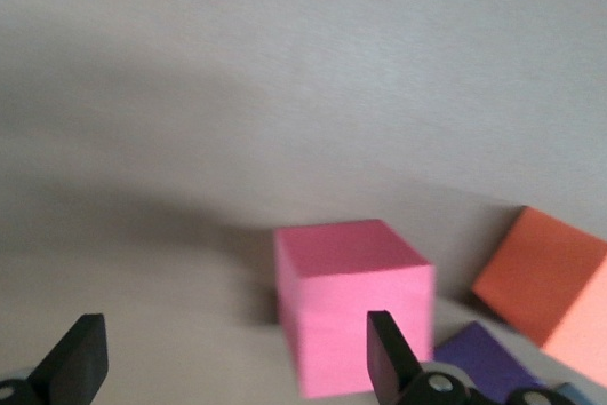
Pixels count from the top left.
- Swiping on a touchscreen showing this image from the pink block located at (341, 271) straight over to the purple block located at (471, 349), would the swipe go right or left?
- right
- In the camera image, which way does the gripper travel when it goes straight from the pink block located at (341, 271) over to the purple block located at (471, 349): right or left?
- right
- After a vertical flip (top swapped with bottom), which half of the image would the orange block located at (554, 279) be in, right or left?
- right
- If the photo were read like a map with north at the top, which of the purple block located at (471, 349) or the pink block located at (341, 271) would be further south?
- the purple block
